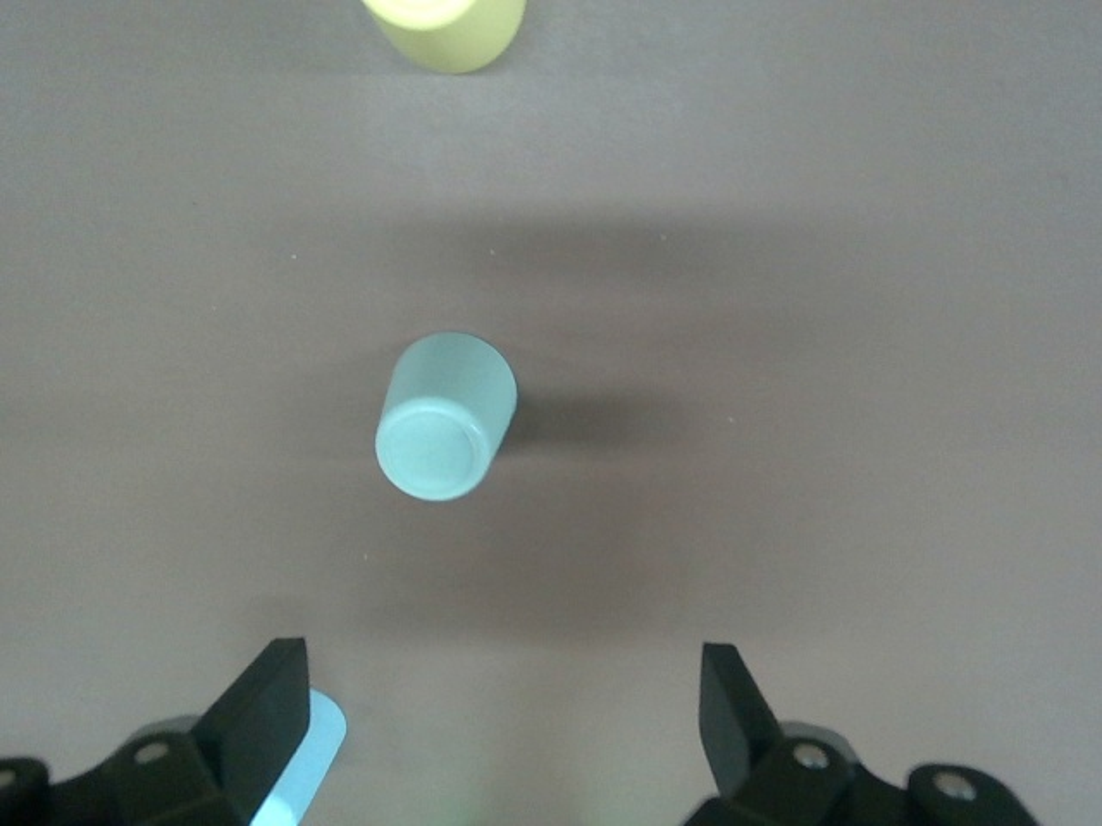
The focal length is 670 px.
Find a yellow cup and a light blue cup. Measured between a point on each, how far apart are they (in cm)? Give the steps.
Yellow cup: at (450, 35), depth ≈ 27.1 cm
Light blue cup: at (450, 405), depth ≈ 31.9 cm
Gap in the image plane ≈ 15.1 cm
Depth gap = 31.9 - 27.1 = 4.8 cm
Total distance = sqrt(gap in the image plane^2 + depth gap^2) = sqrt(15.1^2 + 4.8^2) = 15.8 cm
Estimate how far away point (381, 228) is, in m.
0.362
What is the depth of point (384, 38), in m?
0.326
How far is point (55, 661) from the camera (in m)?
0.485
